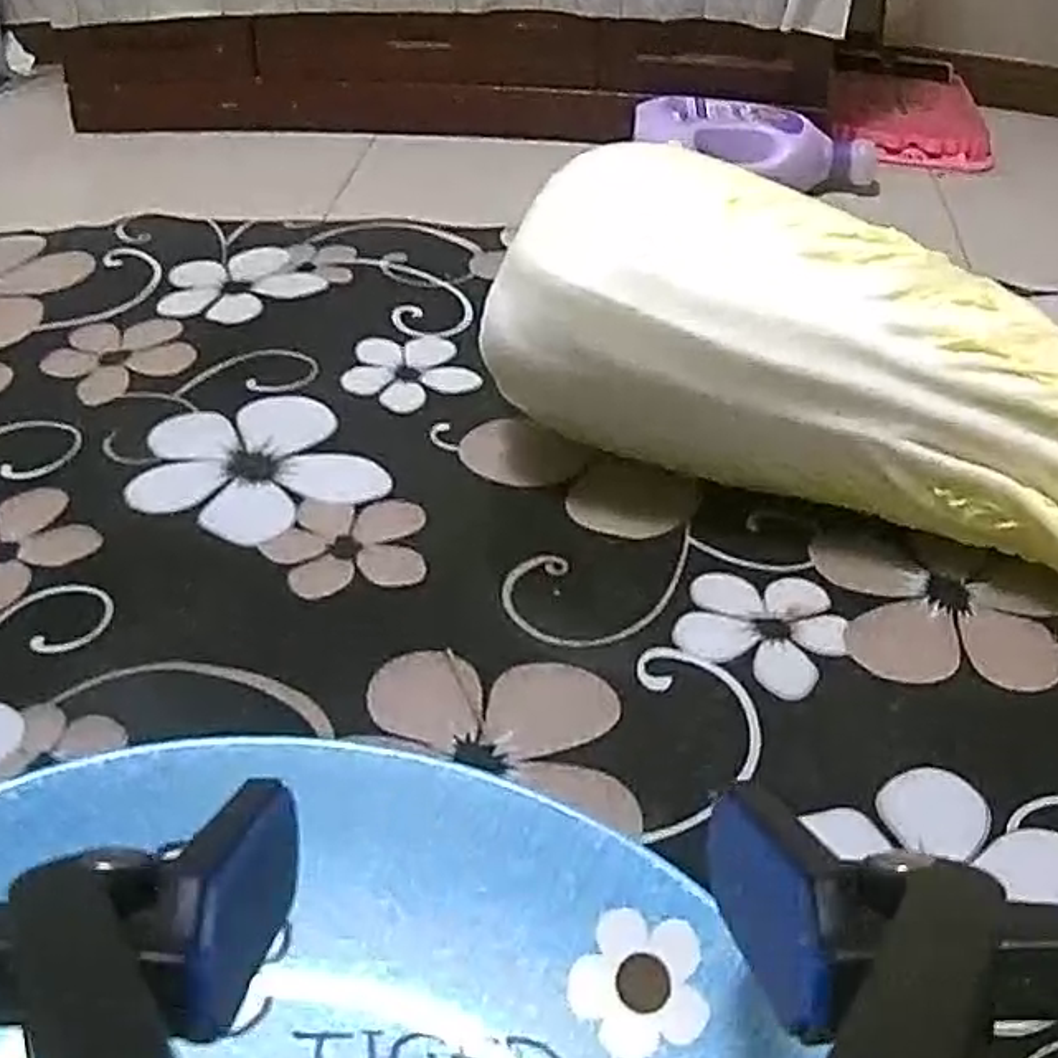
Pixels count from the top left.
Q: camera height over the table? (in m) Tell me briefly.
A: It's 0.208 m up.
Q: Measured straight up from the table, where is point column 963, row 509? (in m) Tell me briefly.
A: It's 0.023 m up.
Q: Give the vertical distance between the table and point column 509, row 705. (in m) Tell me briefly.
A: It's 0.000 m up.
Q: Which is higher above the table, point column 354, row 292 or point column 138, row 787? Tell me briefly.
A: Point column 138, row 787 is higher.
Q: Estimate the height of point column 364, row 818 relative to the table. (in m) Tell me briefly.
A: It's 0.026 m up.
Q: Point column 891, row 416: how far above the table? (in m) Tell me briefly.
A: It's 0.044 m up.
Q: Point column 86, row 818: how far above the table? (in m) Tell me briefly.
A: Its height is 0.026 m.
